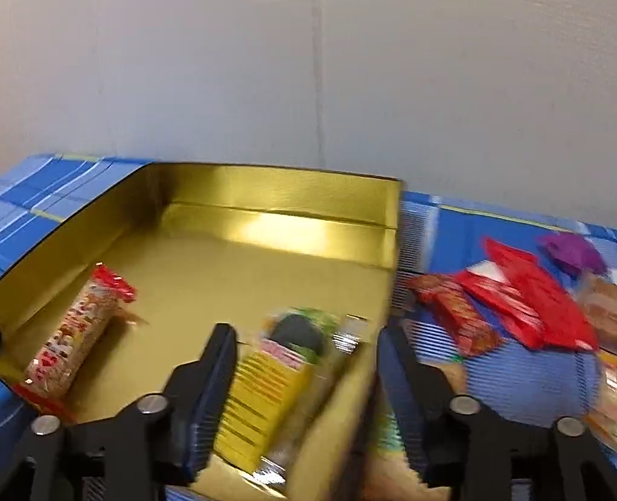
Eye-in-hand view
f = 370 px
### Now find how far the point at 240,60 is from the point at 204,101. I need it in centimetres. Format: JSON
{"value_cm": 8.2}

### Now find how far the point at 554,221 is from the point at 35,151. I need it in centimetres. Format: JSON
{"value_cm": 97.0}

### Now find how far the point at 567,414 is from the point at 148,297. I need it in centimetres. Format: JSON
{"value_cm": 32.4}

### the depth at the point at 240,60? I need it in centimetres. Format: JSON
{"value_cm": 41.2}

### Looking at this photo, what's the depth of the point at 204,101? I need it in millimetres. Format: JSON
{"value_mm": 460}

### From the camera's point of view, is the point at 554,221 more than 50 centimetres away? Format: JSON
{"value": false}

